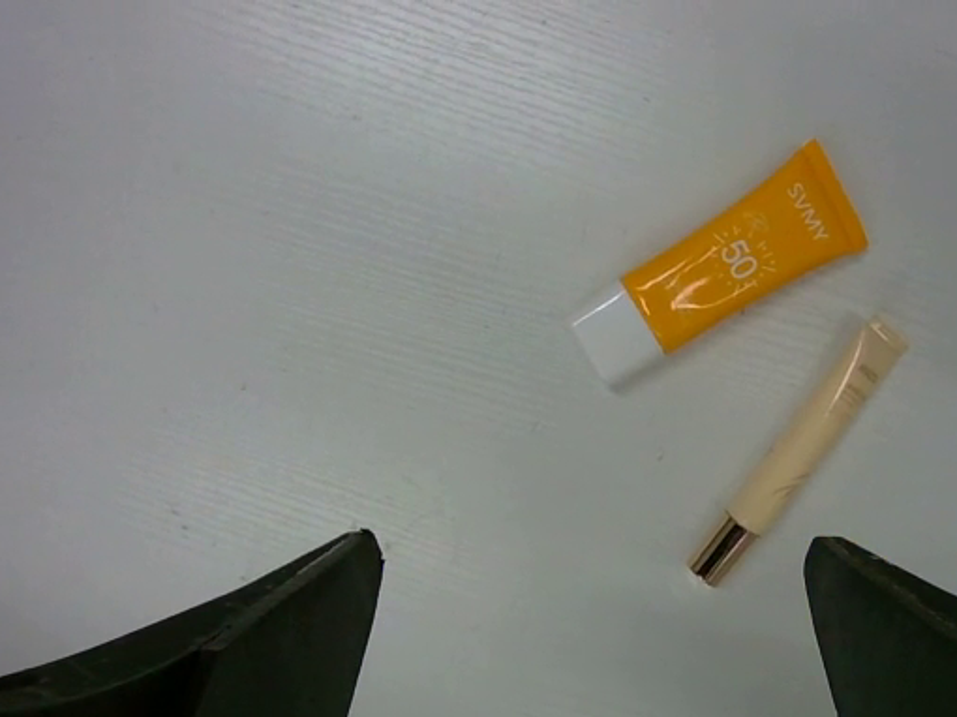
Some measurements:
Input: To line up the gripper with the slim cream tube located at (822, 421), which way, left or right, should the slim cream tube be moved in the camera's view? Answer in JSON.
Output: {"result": "left"}
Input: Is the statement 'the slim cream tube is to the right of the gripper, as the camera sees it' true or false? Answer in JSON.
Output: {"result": "true"}
